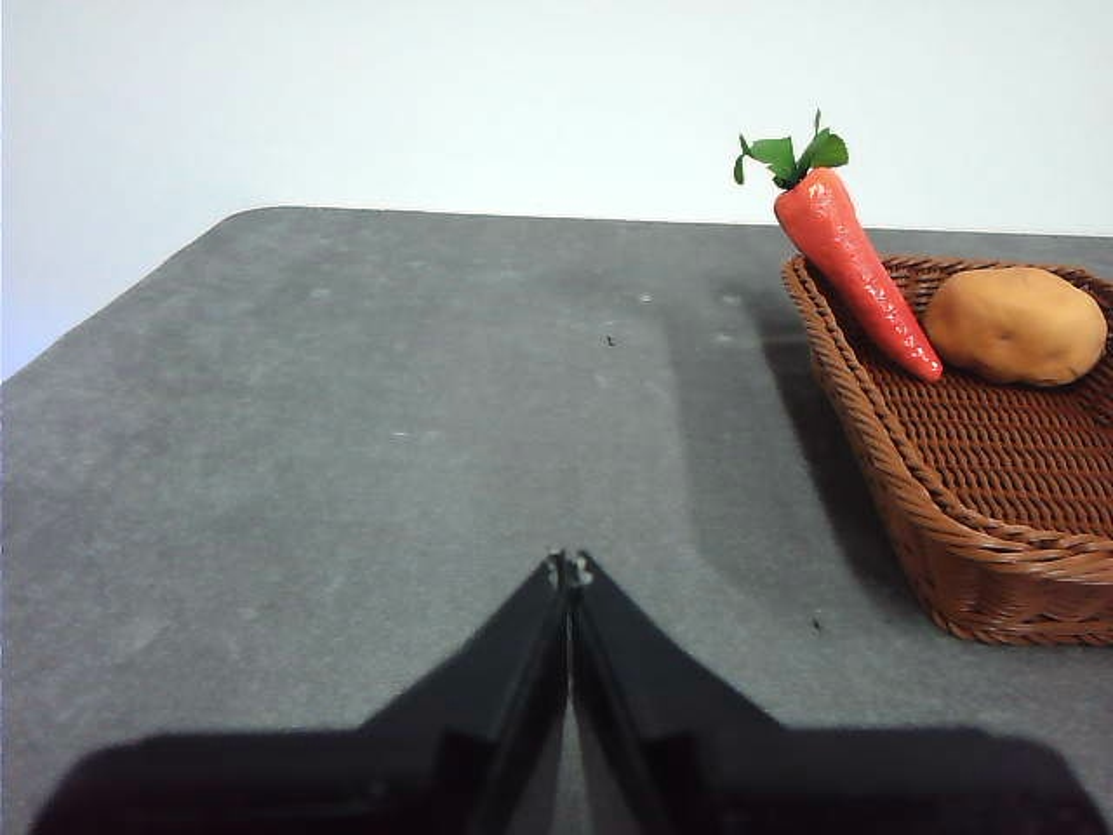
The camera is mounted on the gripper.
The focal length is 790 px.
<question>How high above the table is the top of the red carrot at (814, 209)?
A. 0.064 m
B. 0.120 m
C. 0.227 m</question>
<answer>B. 0.120 m</answer>
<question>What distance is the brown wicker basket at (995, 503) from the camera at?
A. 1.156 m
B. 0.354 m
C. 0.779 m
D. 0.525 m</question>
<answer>B. 0.354 m</answer>
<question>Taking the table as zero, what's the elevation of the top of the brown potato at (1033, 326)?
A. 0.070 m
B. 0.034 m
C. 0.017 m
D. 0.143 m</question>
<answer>A. 0.070 m</answer>
